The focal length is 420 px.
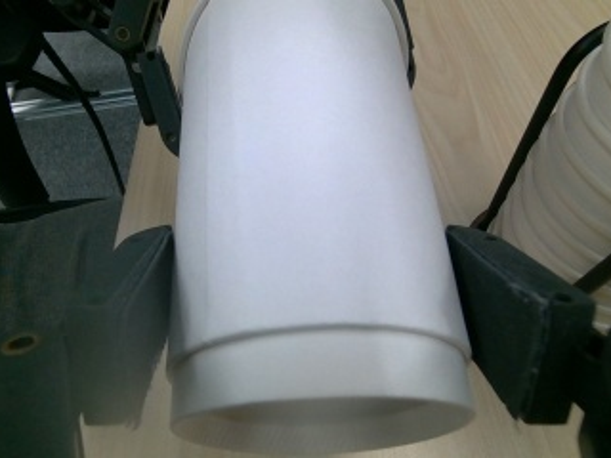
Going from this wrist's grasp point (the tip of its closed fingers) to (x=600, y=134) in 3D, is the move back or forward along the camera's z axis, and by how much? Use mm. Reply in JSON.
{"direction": "forward", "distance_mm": 30}

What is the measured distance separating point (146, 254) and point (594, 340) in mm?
79

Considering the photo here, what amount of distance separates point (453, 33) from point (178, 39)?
257 millimetres

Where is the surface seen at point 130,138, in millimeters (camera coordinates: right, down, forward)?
(-530, -276, 1218)

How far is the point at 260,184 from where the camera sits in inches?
3.08

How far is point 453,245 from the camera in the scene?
0.303 feet

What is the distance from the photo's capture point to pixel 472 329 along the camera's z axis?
88mm

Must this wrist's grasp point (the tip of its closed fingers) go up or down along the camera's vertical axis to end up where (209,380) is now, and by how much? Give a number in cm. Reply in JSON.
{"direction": "down", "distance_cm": 1.9}

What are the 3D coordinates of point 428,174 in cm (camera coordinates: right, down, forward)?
(2.8, -1.2, 9.6)

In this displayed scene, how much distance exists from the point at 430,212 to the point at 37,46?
1.432ft

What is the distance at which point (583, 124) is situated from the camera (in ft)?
0.495

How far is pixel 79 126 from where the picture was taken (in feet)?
4.112

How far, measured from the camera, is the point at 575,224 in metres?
0.161

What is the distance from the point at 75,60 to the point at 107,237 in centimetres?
142.3

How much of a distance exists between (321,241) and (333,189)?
11 mm

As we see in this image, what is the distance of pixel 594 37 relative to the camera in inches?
6.40

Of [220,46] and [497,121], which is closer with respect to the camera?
[220,46]

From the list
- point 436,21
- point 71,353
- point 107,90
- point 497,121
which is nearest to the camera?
point 71,353

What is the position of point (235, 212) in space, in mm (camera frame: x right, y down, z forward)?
(-13, -3, 77)

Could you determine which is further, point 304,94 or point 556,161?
point 556,161

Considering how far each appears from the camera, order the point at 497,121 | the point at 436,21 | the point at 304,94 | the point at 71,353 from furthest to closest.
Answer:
1. the point at 436,21
2. the point at 497,121
3. the point at 304,94
4. the point at 71,353

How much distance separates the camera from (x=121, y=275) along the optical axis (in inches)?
2.82

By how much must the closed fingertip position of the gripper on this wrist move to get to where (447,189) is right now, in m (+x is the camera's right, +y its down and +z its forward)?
(0.094, -0.032, 0.172)

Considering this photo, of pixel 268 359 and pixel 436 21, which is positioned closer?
pixel 268 359

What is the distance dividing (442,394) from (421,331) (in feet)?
0.036

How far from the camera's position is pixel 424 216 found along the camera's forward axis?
0.086 metres

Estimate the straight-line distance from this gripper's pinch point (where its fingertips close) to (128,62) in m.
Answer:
0.089
